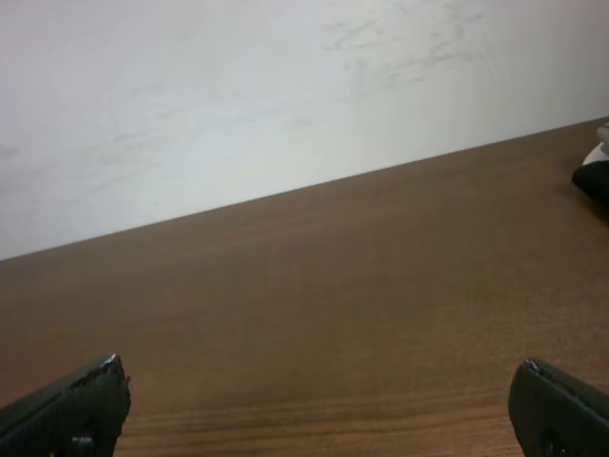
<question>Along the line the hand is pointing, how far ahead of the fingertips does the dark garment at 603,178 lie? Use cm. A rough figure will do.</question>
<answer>30cm</answer>
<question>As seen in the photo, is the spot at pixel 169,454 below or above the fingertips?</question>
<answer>below</answer>
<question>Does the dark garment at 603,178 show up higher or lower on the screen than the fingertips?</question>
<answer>higher</answer>
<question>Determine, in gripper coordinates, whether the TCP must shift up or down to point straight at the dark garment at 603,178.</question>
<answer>down</answer>
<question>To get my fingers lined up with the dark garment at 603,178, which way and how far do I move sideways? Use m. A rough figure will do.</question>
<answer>0.27m to the right</answer>
